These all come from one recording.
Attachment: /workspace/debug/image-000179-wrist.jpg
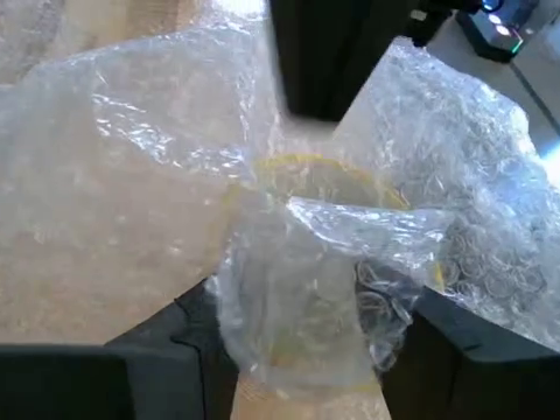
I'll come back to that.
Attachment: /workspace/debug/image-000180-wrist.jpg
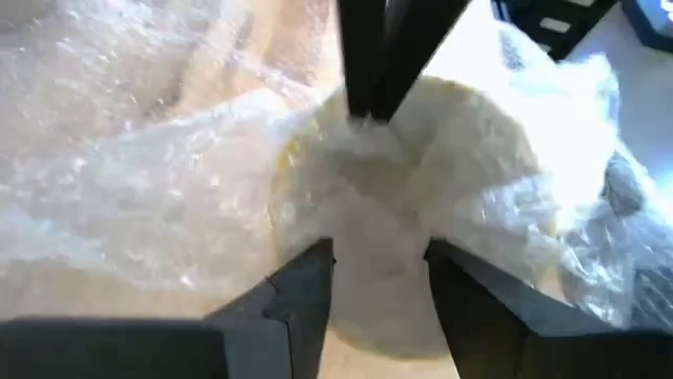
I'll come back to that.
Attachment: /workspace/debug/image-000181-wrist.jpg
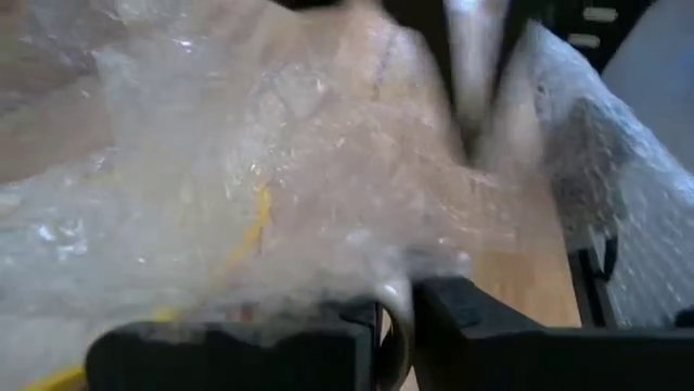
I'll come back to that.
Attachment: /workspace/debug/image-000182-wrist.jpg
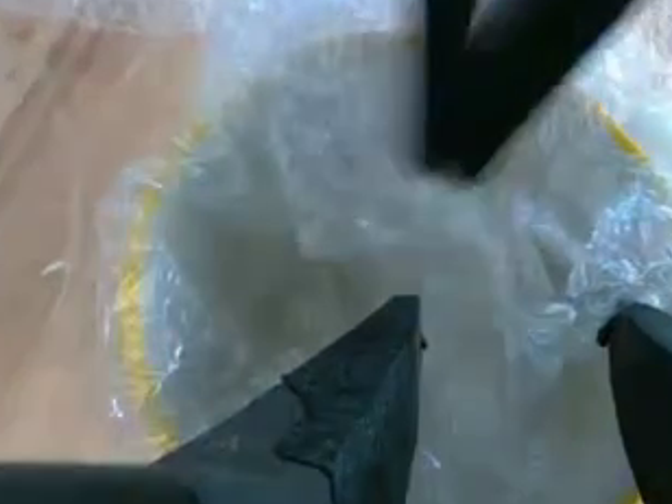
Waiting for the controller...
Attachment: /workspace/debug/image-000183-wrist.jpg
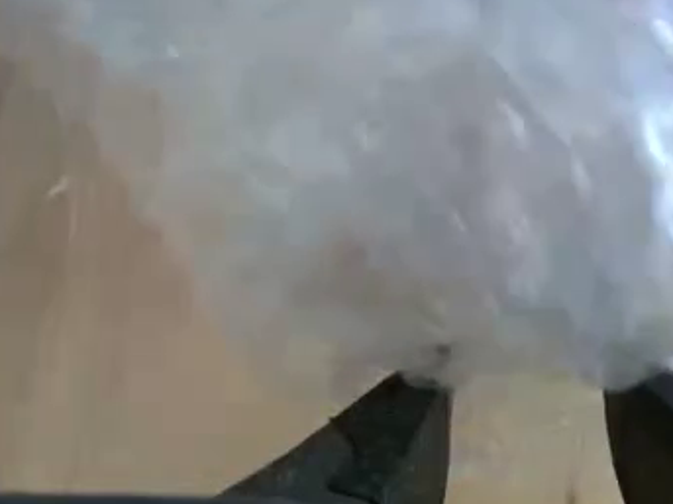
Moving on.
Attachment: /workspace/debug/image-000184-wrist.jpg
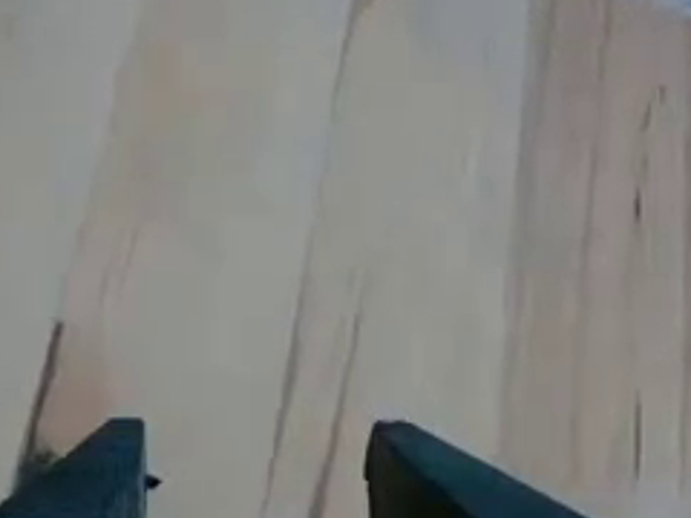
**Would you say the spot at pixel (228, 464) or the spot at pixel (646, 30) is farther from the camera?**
The spot at pixel (646, 30).

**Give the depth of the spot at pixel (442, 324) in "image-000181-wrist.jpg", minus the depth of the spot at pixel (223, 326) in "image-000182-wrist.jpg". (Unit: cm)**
-7.3 cm.

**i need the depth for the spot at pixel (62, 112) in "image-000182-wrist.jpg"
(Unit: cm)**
22.3 cm.

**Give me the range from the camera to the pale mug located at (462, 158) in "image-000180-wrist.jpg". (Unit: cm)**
9.9 cm.

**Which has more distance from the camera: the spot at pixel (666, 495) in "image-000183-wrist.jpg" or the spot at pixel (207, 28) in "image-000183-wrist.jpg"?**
The spot at pixel (207, 28) in "image-000183-wrist.jpg".

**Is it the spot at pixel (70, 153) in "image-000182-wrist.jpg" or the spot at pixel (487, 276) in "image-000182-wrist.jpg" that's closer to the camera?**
The spot at pixel (487, 276) in "image-000182-wrist.jpg".

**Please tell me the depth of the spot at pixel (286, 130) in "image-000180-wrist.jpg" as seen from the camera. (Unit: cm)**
26.3 cm.

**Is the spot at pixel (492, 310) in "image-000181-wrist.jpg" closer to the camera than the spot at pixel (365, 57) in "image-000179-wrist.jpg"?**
Yep.

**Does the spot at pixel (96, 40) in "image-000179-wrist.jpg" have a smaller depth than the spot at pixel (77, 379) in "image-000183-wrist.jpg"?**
Nope.

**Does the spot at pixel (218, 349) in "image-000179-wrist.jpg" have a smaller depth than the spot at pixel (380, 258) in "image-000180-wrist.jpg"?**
Yep.

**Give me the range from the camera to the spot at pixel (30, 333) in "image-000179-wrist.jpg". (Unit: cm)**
18.0 cm.

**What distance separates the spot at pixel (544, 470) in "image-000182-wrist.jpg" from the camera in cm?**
12.0 cm.

